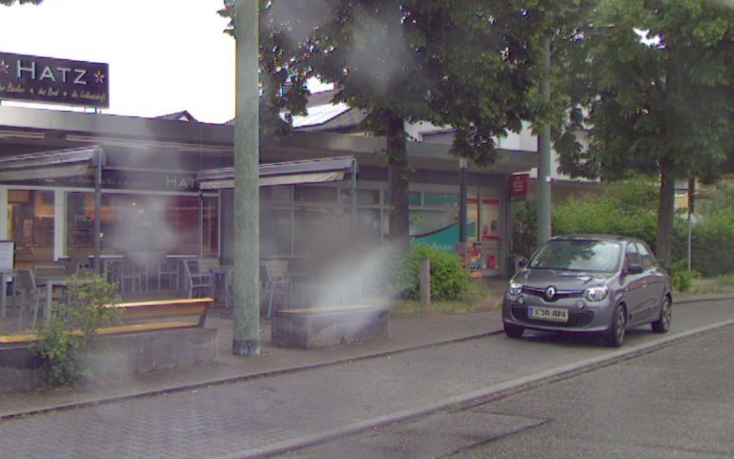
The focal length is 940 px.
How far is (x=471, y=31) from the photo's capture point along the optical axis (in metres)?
19.8

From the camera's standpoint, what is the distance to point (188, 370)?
9962 millimetres

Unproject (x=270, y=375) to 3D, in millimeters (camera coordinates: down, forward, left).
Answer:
(1472, 9839, 1022)

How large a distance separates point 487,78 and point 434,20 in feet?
5.64

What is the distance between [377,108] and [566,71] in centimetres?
993

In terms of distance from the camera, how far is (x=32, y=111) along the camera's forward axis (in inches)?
746

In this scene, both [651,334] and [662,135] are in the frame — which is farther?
[662,135]

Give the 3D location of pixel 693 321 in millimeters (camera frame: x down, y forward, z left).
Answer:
(1485, 17395, -5423)

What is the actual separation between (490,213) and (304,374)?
2179 centimetres

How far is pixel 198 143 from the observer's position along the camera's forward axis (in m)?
22.1

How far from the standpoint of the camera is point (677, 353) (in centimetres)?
1300

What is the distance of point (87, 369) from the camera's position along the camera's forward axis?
9079 mm

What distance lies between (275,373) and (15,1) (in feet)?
21.8

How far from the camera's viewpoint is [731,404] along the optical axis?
30.7 ft

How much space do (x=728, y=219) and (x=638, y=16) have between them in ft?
53.6

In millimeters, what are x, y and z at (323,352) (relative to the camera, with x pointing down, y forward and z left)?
(1434, 11535, 554)

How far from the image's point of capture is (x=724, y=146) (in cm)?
3126

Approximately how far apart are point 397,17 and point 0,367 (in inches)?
514

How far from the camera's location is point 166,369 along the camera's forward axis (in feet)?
32.1

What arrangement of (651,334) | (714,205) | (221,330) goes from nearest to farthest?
(221,330) → (651,334) → (714,205)

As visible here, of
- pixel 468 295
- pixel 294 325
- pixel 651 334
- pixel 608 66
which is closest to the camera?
pixel 294 325

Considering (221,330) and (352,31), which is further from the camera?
(352,31)

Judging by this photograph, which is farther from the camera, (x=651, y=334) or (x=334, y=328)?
(x=651, y=334)
